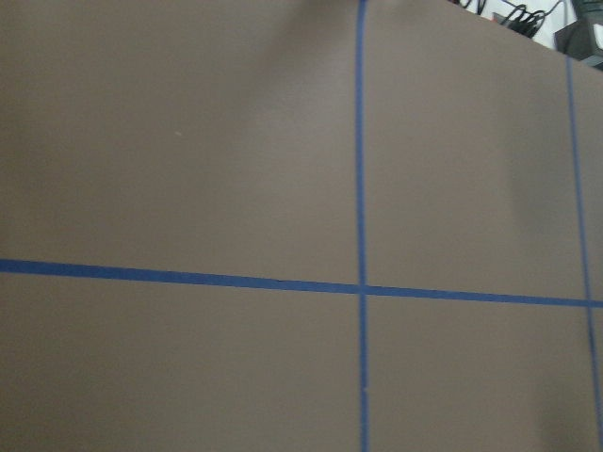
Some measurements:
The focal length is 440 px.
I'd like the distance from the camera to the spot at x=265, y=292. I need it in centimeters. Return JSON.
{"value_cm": 43.2}
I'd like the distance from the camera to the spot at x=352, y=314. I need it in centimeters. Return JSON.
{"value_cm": 47.8}
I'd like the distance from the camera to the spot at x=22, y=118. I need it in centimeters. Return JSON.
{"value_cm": 35.0}
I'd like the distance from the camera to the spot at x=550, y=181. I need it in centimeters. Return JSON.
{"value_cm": 67.7}
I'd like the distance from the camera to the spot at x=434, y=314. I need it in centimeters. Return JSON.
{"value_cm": 53.4}
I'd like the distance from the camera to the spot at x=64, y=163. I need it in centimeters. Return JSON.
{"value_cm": 36.1}
